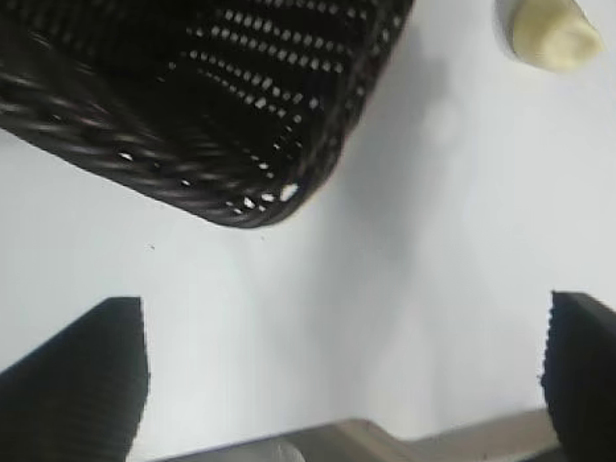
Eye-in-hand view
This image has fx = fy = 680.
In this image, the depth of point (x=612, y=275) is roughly 726 millimetres.
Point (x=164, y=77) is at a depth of 346 millimetres.
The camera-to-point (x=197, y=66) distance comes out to 342 millimetres.
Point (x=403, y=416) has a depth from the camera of 550 millimetres.
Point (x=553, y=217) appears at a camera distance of 634 millimetres.
